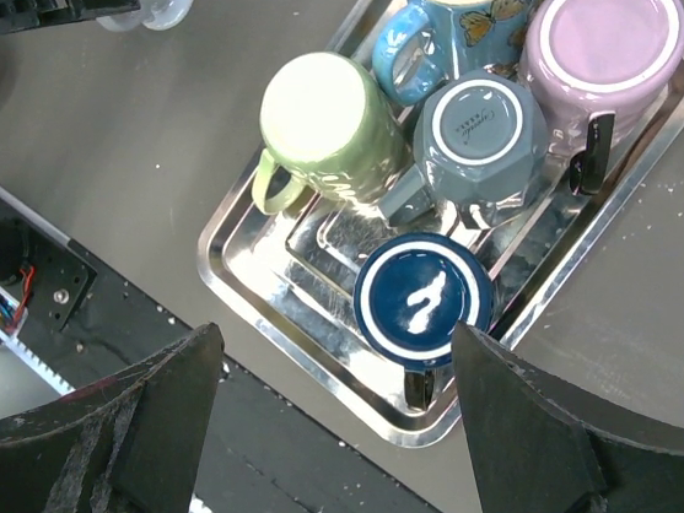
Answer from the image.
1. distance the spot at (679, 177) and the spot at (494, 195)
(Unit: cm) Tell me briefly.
Approximately 15.4 cm.
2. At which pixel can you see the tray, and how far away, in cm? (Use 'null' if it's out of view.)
(278, 328), 39.4 cm
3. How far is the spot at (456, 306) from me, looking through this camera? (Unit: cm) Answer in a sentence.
I'd estimate 27.7 cm.
